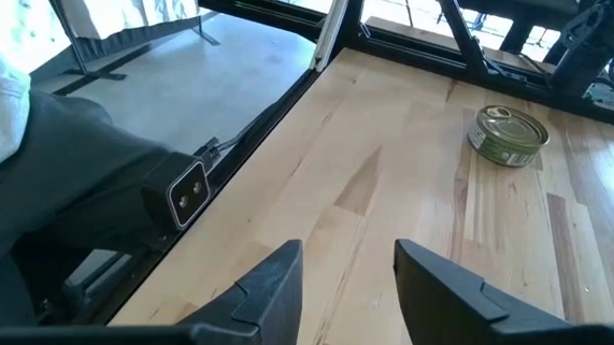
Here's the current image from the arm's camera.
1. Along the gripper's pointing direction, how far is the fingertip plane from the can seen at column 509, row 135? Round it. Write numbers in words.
Thirty-one centimetres
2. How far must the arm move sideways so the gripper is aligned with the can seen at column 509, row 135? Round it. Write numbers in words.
Right: twenty-one centimetres
